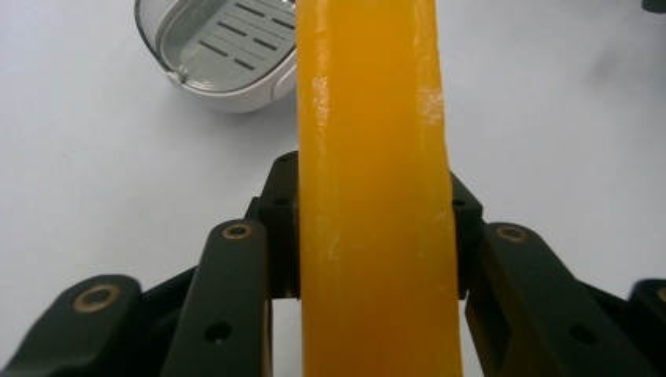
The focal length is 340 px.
Question: Determine whether pixel (x=242, y=162) is positioned at a distance of less than 20 inches from the camera. Yes or no?
Answer: yes

Question: How much farther away does pixel (x=635, y=193) sit than pixel (x=215, y=79)?
Answer: approximately 1.7 inches

Question: Determine the distance from pixel (x=470, y=46) to pixel (x=215, y=79).
Answer: approximately 6.8 inches

Question: Is the separation between pixel (x=470, y=46) and the camera under 4.5 inches? Yes or no?
Answer: no

